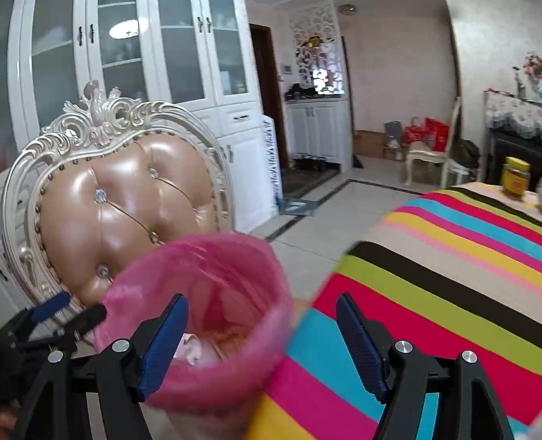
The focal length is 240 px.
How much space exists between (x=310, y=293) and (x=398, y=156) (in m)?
3.023

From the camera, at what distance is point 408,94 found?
2855mm

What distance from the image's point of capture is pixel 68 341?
0.337 feet

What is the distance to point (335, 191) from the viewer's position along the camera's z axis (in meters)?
2.486

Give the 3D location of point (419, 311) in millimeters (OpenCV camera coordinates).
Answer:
(167, 98, 223)

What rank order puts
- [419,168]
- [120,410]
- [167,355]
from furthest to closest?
[419,168] → [167,355] → [120,410]

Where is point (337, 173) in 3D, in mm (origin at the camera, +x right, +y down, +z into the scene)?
(838, -602, 3001)

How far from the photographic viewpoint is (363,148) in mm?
3617

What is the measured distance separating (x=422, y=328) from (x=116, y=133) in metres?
0.597

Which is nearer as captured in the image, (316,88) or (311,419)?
(311,419)

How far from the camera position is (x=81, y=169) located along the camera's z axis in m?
0.330

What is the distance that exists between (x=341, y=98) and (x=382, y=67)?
1.182 metres

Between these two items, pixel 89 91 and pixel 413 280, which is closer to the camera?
pixel 413 280

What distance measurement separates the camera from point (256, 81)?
165.7cm

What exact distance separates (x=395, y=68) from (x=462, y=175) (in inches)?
84.45

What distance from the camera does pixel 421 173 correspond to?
8.303 ft

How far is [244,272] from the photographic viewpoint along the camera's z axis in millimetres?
326

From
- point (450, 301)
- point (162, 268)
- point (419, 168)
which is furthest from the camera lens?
point (419, 168)

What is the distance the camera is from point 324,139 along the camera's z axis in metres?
3.003

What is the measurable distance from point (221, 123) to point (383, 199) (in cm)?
164.0

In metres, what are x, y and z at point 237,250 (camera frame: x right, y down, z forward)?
(-0.044, 0.040, 0.323)

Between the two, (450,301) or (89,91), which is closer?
(450,301)

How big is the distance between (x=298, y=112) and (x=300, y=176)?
889 millimetres
